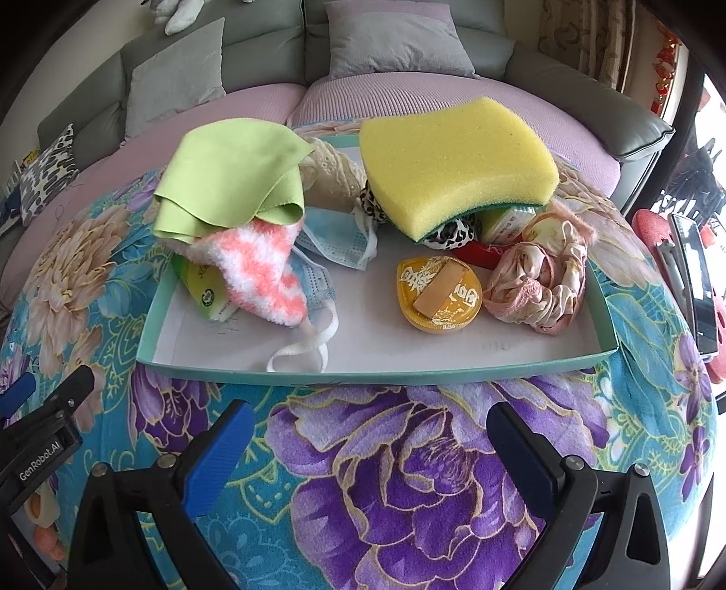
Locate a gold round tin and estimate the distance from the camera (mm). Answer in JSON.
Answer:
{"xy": [438, 291], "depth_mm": 150}

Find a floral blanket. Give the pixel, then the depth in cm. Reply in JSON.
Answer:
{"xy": [386, 477], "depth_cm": 12.2}

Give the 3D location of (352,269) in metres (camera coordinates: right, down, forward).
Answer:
(-0.010, -0.034, 0.182)

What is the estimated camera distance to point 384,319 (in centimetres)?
16.4

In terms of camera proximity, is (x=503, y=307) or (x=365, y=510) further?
(x=503, y=307)

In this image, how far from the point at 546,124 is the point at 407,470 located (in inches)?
25.98

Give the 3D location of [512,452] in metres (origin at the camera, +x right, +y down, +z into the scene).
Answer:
(0.051, 0.047, 0.081)

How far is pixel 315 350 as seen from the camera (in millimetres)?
152

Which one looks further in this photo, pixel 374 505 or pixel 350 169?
pixel 350 169

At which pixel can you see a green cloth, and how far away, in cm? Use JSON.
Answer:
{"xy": [232, 177], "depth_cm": 12.6}

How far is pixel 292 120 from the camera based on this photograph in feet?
1.412

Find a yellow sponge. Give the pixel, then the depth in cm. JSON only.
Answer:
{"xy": [458, 154], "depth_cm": 11.2}

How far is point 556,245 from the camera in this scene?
0.473 ft

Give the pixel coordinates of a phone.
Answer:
(697, 282)

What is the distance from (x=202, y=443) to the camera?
74mm

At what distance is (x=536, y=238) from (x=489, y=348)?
0.266 ft

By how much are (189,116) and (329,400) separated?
0.778 metres

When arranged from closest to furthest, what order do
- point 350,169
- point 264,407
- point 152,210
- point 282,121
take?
point 264,407 → point 350,169 → point 152,210 → point 282,121

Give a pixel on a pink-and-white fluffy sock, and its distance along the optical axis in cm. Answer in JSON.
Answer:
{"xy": [263, 263], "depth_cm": 12.0}

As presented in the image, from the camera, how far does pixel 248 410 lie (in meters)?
0.103

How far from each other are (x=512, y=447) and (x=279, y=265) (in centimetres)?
12.4

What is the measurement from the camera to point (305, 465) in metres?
0.125

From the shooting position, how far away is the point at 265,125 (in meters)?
0.130
